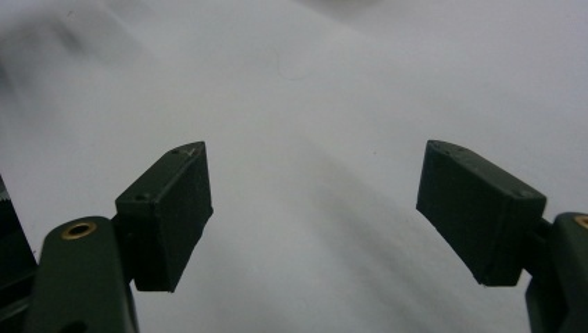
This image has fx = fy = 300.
does the spot at (205, 99) exceed 100 millimetres in distance from the camera
Return JSON.
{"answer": true}

camera to the spot at (552, 38) distance pls
[millimeters] Roughly is fine. Return JSON.
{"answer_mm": 174}

What is the distance between the camera and the spot at (483, 15) in millimeters? Roughly is fine. Return JSON.
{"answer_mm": 195}

Length of the straight line joining the spot at (205, 99) and the spot at (293, 125) in millimeters? Roughly is fine. Return JSON.
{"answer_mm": 76}

From the camera's viewpoint, is the spot at (218, 17) closer in than the spot at (431, 70)? Return JSON.
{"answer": false}

Which is further off, the spot at (504, 297) or the spot at (293, 125)? Return JSON.
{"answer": "spot at (293, 125)"}

